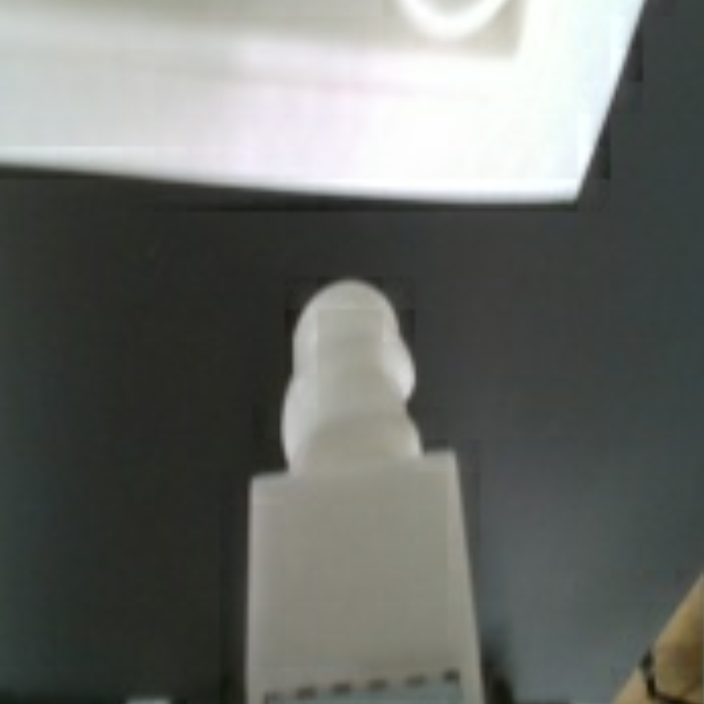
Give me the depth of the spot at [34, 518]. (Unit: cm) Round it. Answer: 30 centimeters
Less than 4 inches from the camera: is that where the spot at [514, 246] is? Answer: No
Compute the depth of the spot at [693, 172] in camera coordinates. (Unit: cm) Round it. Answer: 22 centimeters
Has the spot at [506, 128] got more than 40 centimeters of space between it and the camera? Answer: No
